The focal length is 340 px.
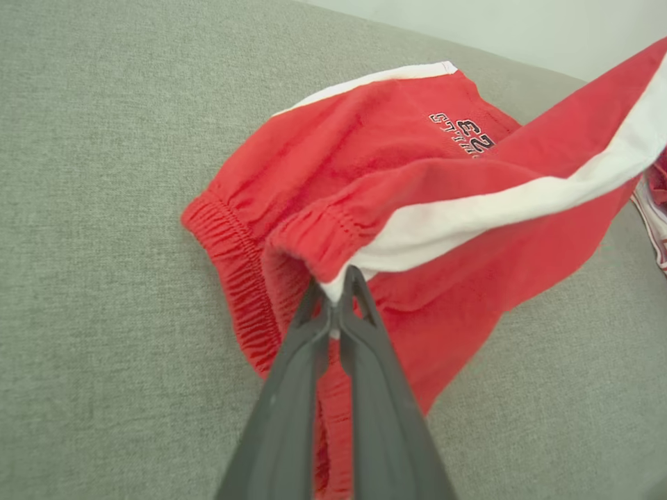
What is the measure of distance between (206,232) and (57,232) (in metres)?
0.06

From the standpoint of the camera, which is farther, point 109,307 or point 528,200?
point 109,307

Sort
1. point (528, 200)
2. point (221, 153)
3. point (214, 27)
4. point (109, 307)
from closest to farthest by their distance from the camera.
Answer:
point (528, 200), point (109, 307), point (221, 153), point (214, 27)

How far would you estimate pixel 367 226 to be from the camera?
0.10 metres

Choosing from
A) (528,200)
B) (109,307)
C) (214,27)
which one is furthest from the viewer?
(214,27)

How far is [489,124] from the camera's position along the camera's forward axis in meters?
0.28

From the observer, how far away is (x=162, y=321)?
13.9cm

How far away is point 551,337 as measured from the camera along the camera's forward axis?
217 millimetres

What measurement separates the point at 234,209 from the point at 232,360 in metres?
0.07

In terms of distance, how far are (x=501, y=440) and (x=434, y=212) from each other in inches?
5.84

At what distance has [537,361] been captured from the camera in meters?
0.21

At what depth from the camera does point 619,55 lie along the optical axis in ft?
2.12

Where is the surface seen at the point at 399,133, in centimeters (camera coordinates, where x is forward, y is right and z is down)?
(22.3, 4.4, -7.8)

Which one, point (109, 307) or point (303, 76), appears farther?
point (303, 76)

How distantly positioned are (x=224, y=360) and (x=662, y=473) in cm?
30.3

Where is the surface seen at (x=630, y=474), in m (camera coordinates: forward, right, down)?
(0.210, 0.191, 0.145)

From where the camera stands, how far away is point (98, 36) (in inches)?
7.55

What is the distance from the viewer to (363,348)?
73mm

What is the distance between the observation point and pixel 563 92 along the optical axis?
0.42 meters

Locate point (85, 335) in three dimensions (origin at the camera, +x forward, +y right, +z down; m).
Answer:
(0.128, -0.096, 0.033)

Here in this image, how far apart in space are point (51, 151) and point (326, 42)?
0.709ft

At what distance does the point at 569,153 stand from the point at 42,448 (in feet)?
0.81

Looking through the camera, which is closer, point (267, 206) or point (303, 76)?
point (267, 206)
